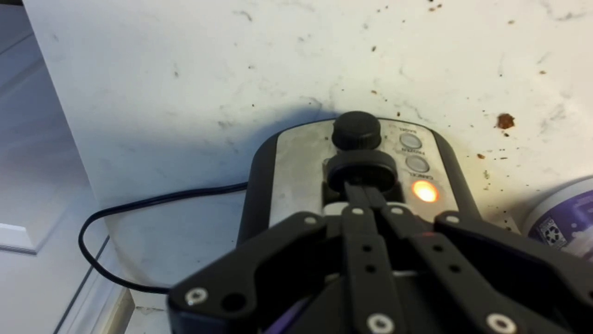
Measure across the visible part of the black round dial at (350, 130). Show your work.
Real span: about 2.7 cm
Endpoints: (333, 132), (380, 129)
Span in the image = sqrt((380 - 333)^2 + (132 - 129)^2) = 47 px
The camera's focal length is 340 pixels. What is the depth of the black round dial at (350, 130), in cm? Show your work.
Depth = focal length * real span / span in the image = 340 * 2.7 / 47 = 19.5 cm
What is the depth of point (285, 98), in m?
0.235
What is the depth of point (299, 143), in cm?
20.7
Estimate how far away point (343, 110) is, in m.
0.237
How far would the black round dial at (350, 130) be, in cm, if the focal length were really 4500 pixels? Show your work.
Depth = focal length * real span / span in the image = 4500 * 2.7 / 47 = 258.5 cm
